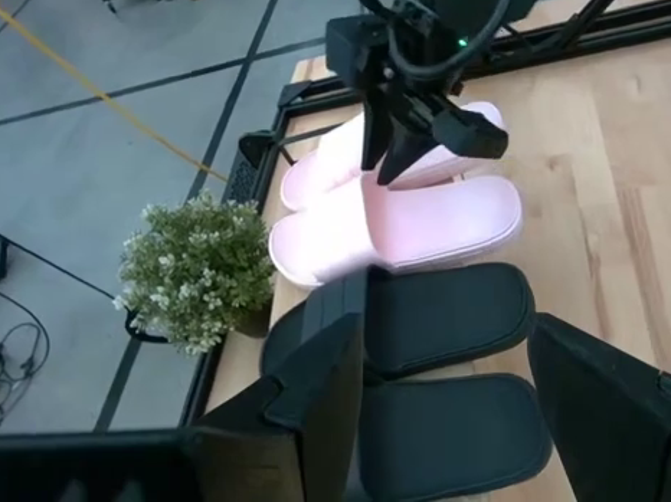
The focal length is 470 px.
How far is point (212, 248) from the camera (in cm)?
49.2
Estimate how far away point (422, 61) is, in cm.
33.3
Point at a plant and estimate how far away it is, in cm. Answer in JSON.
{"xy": [195, 263], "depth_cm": 48.0}
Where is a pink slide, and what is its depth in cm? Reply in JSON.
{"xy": [406, 230], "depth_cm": 43.7}
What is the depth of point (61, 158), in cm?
283.3
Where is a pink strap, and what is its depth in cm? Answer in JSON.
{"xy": [343, 251], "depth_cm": 41.6}
